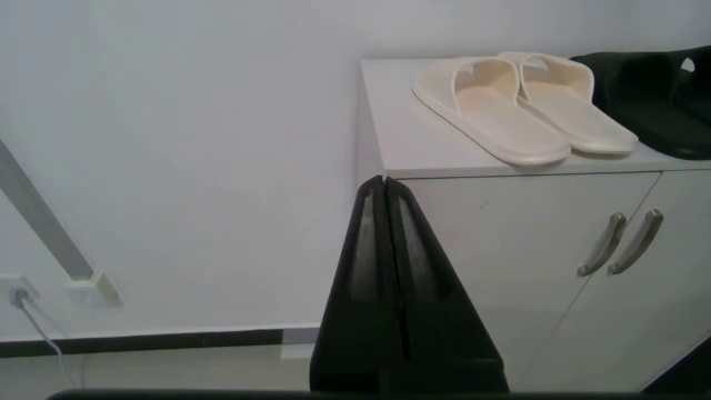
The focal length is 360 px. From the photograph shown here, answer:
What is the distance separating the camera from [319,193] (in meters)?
0.714

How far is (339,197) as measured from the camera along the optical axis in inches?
28.49

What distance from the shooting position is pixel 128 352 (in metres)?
0.992

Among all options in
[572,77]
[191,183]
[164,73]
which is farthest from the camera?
[191,183]

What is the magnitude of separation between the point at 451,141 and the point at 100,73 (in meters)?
0.541

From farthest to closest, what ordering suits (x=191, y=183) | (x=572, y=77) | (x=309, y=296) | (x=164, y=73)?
1. (x=309, y=296)
2. (x=191, y=183)
3. (x=164, y=73)
4. (x=572, y=77)

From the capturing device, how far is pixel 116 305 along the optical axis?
0.882 m

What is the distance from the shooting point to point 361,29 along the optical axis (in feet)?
1.806

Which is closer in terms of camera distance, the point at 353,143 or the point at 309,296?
the point at 353,143

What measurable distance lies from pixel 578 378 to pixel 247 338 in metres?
0.789

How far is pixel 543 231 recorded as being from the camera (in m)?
0.399

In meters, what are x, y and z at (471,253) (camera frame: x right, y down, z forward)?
(0.132, 0.054, 0.408)

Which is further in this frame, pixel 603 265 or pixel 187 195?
pixel 187 195

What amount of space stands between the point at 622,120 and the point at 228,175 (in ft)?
1.976

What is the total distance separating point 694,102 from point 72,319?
1273 millimetres

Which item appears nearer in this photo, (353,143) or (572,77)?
(572,77)

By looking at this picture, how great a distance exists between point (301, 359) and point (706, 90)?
3.249ft

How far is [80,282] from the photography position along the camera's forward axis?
0.793 meters

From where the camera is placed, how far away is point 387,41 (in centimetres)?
56.5

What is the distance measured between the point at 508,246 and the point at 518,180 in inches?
3.71

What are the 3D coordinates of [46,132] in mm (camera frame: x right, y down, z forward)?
(-516, -122, 599)

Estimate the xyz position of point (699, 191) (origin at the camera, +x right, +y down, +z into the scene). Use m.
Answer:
(0.375, -0.015, 0.388)

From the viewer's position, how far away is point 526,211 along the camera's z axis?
375 mm
